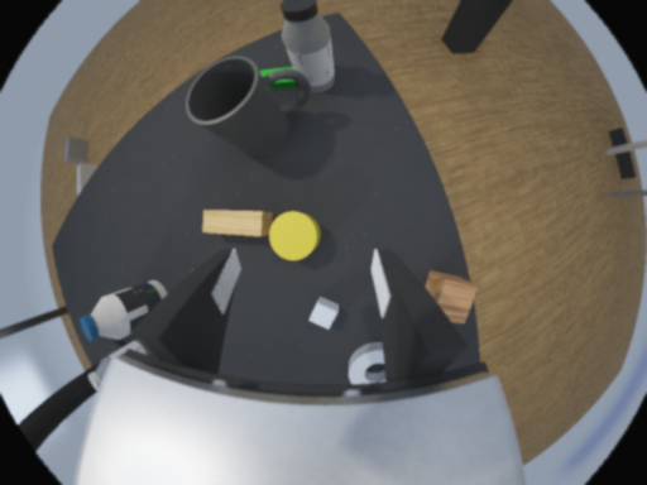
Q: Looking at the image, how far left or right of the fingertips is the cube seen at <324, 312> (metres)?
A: right: 0.010 m
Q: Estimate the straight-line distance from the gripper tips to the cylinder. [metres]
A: 0.107 m
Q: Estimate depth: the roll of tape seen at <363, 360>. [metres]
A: 0.232 m
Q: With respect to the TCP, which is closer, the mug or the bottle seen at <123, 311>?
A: the mug
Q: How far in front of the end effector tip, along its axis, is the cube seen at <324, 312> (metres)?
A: 0.059 m
